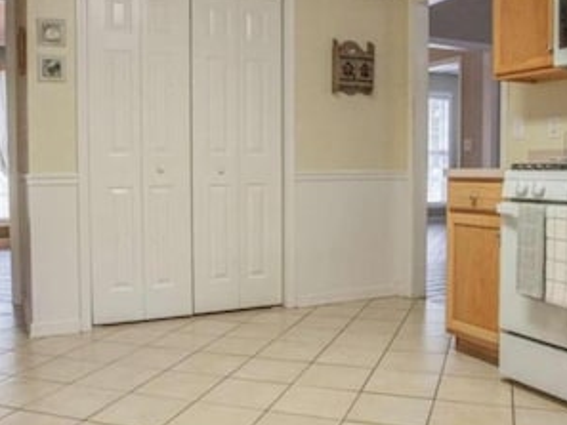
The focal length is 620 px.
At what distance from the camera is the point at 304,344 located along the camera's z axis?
320 centimetres

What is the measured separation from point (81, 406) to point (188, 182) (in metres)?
1.63

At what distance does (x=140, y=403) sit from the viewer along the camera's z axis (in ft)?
7.90

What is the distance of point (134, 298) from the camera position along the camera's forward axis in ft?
11.9

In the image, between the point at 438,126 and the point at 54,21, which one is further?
the point at 438,126

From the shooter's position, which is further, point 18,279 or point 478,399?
point 18,279

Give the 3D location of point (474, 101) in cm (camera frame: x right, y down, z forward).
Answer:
(252, -146, 810)

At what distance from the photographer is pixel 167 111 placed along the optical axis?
3.64 metres

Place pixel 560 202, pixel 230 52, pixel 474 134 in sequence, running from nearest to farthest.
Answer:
pixel 560 202 < pixel 230 52 < pixel 474 134

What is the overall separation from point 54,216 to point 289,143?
1475 mm

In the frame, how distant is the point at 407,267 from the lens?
14.1 ft

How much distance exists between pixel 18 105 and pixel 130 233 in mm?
1186

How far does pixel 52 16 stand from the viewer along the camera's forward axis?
11.0 feet

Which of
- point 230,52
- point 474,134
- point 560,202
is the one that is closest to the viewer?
point 560,202

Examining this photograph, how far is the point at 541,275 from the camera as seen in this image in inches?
91.5

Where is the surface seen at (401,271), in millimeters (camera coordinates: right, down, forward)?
(836, 417, 4337)

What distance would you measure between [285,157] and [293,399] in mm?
1901

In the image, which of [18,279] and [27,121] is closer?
[27,121]

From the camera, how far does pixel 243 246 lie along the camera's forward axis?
3.92 meters

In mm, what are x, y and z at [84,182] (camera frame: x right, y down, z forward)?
(-1093, -169, 3452)

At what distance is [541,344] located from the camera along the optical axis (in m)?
2.39

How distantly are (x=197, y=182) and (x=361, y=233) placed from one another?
1.22 metres

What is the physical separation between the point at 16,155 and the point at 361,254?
235cm
